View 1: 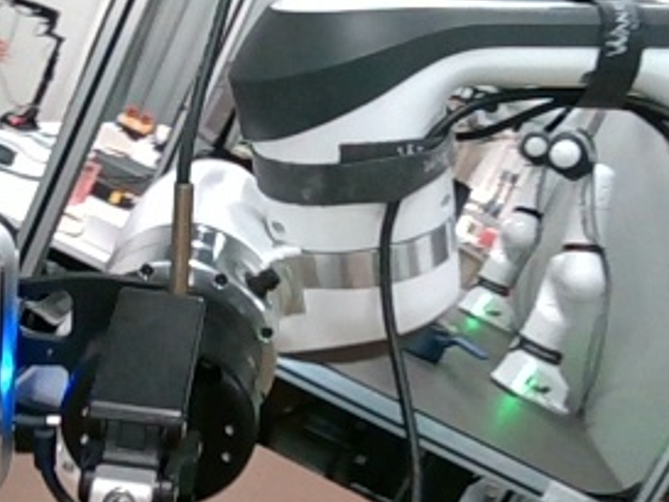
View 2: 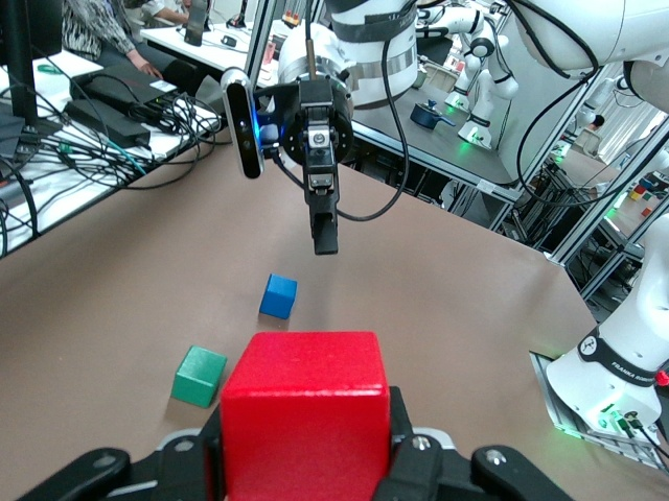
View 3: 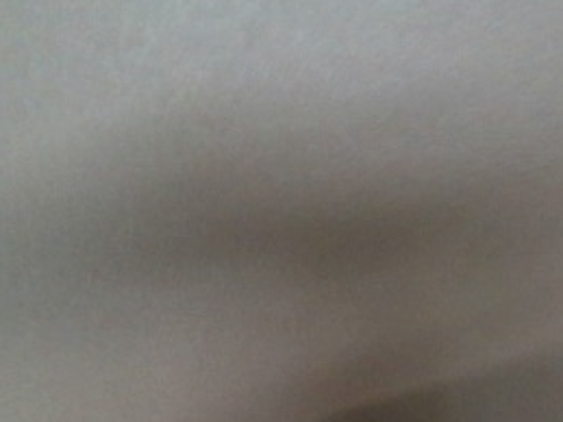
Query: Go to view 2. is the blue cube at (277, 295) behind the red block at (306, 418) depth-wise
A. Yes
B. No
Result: A
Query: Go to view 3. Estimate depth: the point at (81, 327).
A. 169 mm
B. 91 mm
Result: A
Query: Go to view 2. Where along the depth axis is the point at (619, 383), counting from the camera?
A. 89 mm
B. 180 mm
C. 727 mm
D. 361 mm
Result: C
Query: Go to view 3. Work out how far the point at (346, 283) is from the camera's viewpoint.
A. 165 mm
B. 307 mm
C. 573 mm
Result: A
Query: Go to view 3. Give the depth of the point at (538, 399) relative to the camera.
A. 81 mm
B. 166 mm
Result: B
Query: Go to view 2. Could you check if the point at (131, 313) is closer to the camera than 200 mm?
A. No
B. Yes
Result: A
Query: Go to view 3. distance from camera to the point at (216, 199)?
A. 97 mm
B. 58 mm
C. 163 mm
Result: C
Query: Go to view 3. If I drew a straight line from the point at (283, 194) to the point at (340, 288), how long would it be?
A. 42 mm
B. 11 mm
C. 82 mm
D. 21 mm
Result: D
